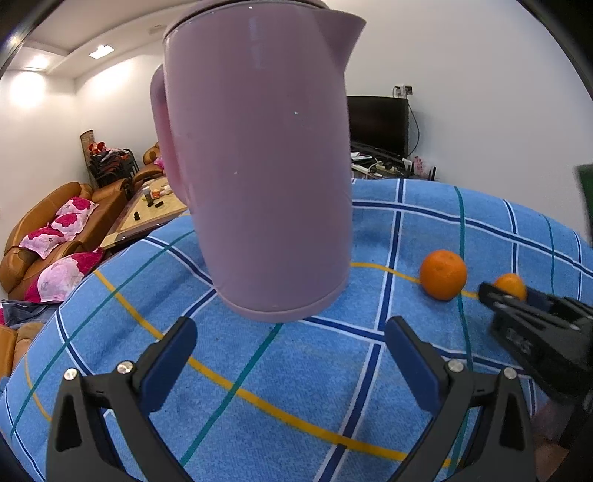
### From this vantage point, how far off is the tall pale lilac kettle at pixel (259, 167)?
113mm.

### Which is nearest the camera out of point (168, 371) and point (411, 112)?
Point (168, 371).

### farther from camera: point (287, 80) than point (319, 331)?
No.

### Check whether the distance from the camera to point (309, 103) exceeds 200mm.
No.

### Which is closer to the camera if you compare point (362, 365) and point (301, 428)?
Point (301, 428).

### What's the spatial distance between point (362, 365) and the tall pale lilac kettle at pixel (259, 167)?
141mm.

